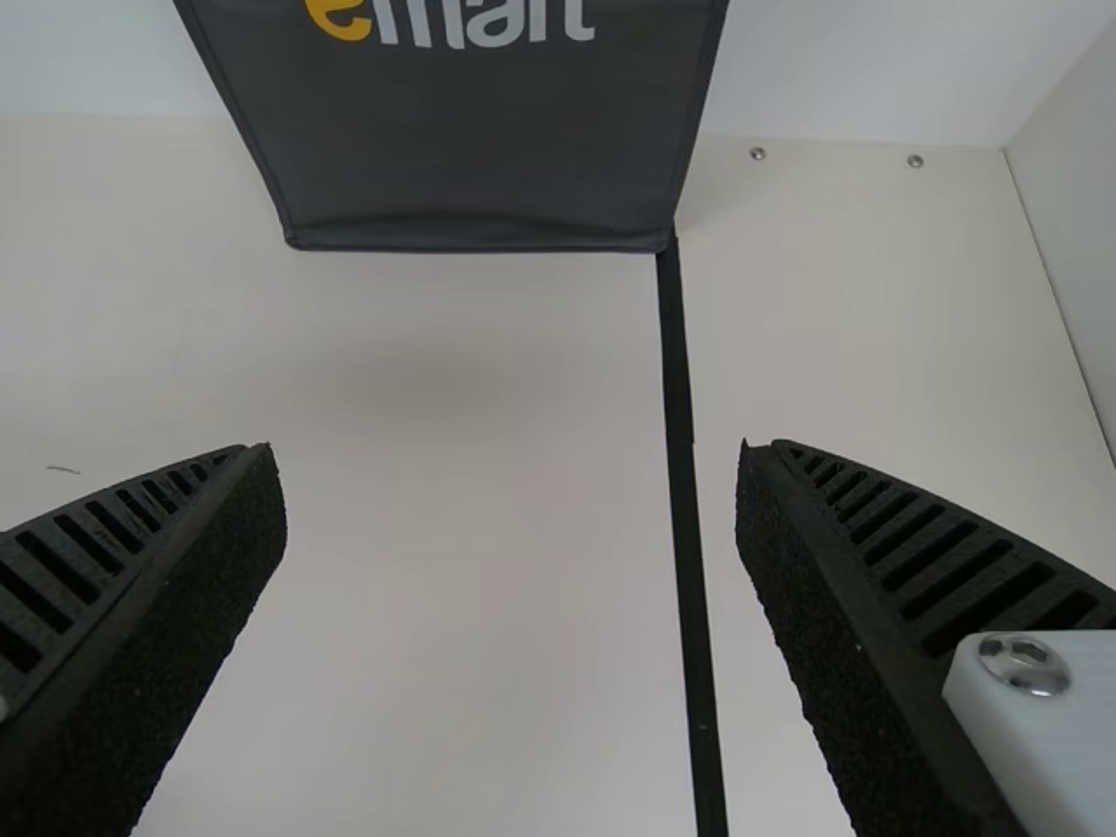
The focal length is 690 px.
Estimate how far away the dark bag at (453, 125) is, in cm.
43.5
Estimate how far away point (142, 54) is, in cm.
52.8
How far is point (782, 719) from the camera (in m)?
0.400
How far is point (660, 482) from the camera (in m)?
0.459
